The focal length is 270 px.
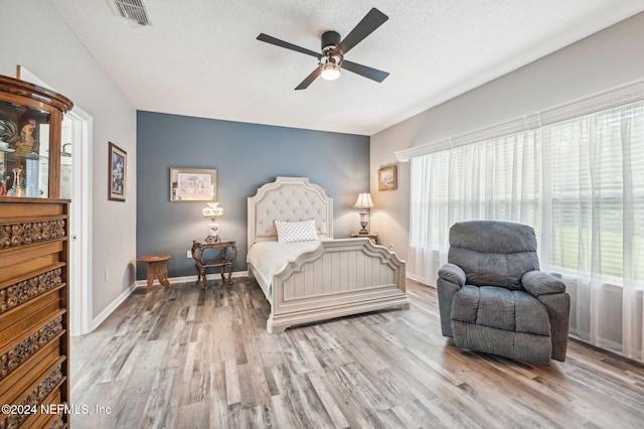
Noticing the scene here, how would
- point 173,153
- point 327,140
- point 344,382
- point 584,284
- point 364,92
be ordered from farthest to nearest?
point 327,140
point 173,153
point 364,92
point 584,284
point 344,382

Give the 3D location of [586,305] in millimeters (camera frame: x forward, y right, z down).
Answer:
(2391, 2361, 814)

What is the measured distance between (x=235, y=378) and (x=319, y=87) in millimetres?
3079

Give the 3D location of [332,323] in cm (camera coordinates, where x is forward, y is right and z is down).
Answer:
(276, 11, 113)

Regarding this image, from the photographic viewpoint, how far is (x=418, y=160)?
425 cm

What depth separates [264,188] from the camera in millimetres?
4594

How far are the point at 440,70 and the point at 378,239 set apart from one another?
3.00 metres

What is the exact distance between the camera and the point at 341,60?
225 cm

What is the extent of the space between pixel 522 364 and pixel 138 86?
188 inches

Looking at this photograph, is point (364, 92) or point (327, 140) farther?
point (327, 140)

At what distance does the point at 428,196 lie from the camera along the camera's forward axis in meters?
4.05

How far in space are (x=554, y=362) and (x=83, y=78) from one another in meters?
4.63

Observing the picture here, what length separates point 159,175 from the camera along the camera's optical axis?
417 centimetres

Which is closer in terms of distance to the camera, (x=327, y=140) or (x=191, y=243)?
(x=191, y=243)

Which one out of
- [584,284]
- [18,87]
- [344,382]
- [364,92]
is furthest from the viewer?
[364,92]

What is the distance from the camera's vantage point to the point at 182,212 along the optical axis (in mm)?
4281

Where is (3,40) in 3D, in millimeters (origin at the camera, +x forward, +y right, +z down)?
(1517, -1806, -984)

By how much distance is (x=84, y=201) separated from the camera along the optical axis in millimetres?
2510

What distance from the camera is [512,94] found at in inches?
113

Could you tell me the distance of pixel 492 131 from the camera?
3.02 m

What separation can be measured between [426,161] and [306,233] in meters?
2.21

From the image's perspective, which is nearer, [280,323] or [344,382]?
[344,382]

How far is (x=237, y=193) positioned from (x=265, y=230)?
0.77 meters
